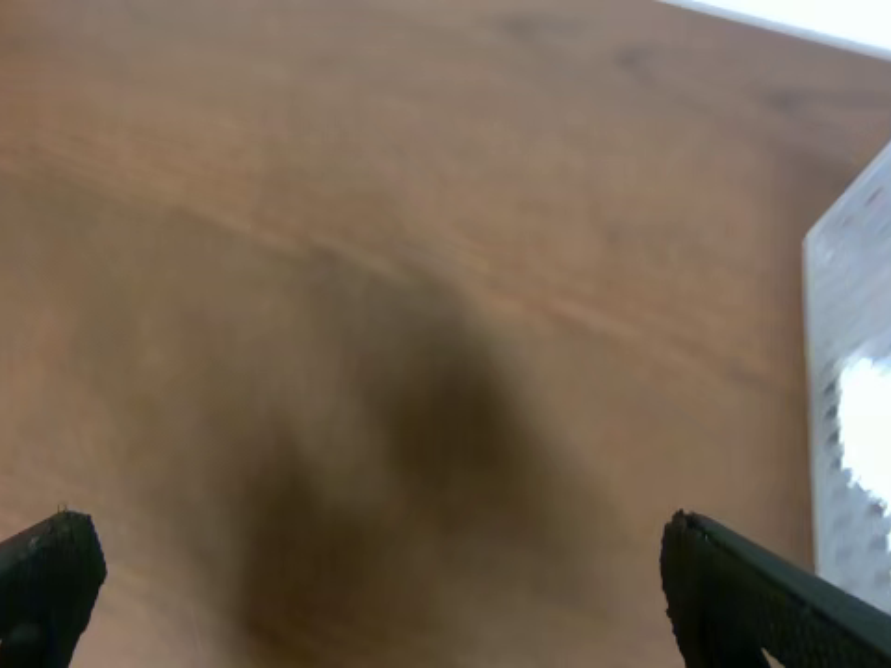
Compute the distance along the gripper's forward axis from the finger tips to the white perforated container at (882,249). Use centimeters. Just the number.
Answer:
19.3
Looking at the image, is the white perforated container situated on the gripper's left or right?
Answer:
right
